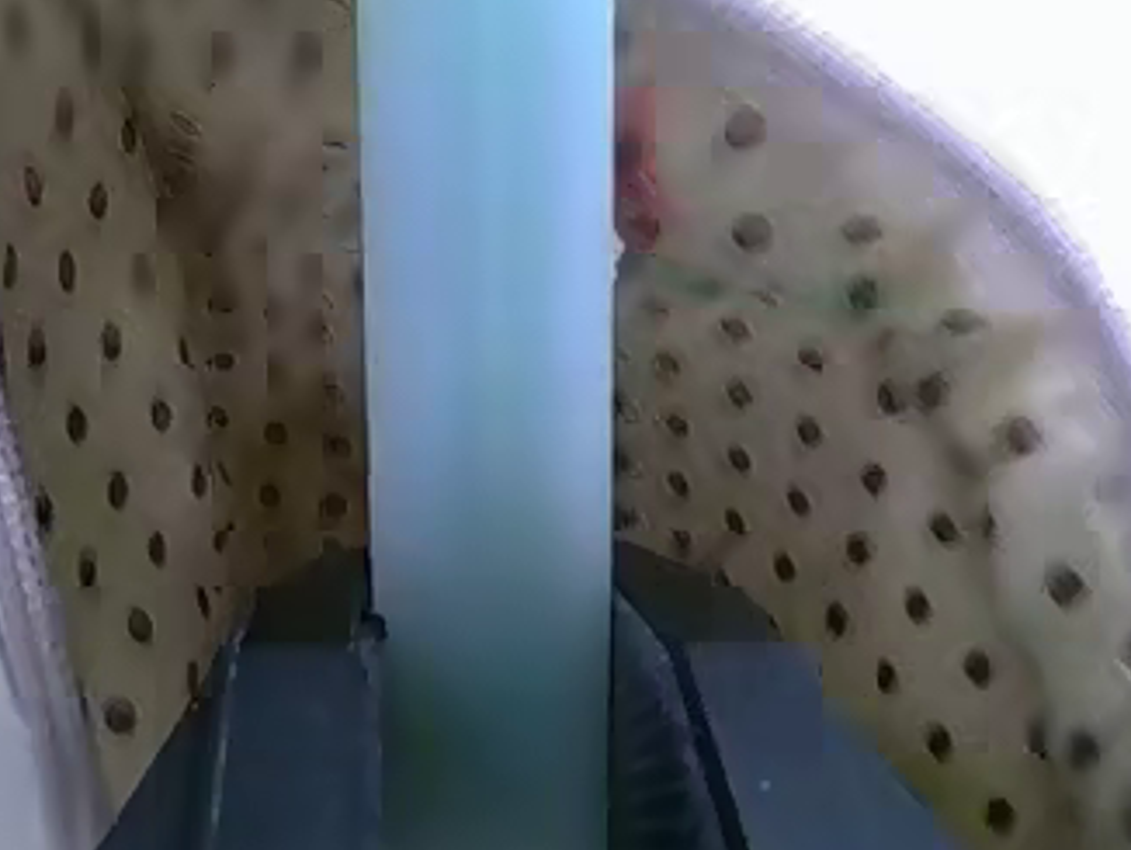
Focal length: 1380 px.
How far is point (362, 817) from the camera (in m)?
0.065
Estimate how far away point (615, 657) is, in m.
0.088
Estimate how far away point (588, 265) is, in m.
0.086
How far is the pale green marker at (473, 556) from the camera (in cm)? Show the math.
True size ≈ 1.5 cm
Endpoints: (372, 558), (608, 555)
Apparent size = √((608 - 372)² + (558 - 555)²) = 236 px
Depth = focal length × true size / apparent size = 1380 × 1.5 / 236 = 8.8 cm
